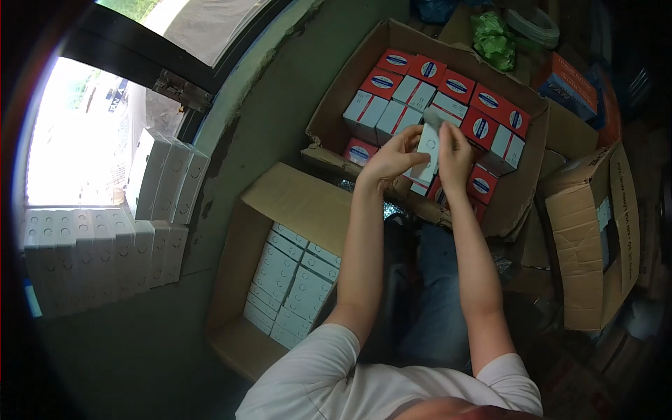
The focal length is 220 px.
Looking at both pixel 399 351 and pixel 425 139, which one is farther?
pixel 399 351

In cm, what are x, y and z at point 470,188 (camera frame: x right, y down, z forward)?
(47.2, -10.5, 72.6)

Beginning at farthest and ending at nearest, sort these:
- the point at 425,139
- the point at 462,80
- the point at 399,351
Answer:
1. the point at 462,80
2. the point at 399,351
3. the point at 425,139

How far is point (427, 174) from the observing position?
368 millimetres

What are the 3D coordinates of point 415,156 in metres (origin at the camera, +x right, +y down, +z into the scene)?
(0.110, -0.096, 0.327)

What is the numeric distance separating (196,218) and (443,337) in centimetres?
54.3

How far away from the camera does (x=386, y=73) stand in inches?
25.01

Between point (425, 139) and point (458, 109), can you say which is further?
point (458, 109)

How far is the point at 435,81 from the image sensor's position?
60.0 centimetres

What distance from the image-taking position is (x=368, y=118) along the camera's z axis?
2.136 feet

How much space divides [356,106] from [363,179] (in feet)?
1.472

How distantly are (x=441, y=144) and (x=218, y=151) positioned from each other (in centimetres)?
38.3

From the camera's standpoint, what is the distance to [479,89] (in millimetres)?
565

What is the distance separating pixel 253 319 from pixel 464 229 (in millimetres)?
738

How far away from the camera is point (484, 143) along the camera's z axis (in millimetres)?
569

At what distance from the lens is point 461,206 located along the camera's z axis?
12.25 inches

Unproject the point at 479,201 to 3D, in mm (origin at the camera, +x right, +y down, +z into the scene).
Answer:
(517, -54, 734)

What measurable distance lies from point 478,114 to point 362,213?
586 mm

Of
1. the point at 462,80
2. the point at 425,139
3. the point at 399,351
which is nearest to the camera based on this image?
the point at 425,139

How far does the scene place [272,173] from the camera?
0.490m

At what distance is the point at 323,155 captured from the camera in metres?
0.540

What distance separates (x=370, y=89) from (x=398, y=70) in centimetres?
13.5
